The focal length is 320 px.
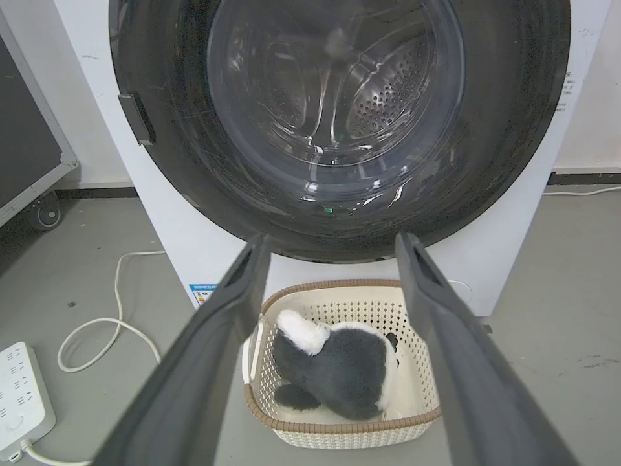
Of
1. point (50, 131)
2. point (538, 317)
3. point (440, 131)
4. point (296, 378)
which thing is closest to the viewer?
point (440, 131)

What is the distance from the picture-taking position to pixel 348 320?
1.952 ft

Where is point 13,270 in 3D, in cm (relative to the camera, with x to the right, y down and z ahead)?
(-86.1, 10.8, 96.0)

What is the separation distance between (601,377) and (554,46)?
0.59m

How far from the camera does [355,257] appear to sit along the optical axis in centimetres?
47.5

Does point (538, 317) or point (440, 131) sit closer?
point (440, 131)

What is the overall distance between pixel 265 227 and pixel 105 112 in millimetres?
249

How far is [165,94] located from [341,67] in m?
0.21

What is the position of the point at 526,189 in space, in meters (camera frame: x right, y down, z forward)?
(0.310, -0.061, 0.421)

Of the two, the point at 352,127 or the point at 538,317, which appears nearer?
the point at 352,127

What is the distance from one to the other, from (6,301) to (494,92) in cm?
117.5

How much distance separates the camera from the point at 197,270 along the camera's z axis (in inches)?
23.22

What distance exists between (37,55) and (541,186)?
4.269ft

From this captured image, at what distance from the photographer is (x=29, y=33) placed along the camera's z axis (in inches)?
34.79

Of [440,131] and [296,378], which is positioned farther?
[296,378]

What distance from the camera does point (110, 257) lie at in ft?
3.11

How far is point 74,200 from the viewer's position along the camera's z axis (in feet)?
4.07

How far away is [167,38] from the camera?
0.34 m

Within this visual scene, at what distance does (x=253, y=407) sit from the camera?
16.35 inches

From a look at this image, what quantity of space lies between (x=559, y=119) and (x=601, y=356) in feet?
1.61

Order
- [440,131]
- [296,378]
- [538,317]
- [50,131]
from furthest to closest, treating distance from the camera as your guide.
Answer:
[50,131] → [538,317] → [296,378] → [440,131]

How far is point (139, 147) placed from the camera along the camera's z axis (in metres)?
0.43

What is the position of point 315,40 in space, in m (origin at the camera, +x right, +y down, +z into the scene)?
(0.005, -0.230, 0.369)
